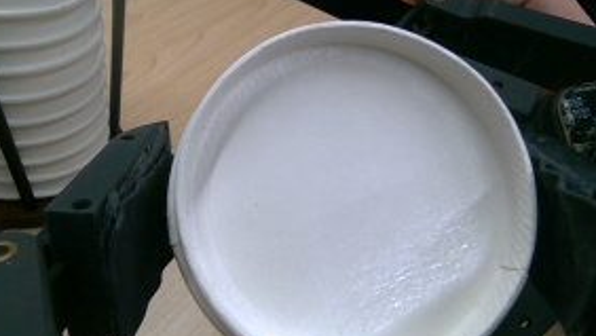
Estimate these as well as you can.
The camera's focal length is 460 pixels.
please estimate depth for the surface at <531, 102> 128 millimetres.
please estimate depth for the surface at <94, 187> 73 millimetres.
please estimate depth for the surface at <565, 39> 126 millimetres.
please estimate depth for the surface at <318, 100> 90 millimetres.
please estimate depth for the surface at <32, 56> 198 millimetres.
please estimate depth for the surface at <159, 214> 89 millimetres.
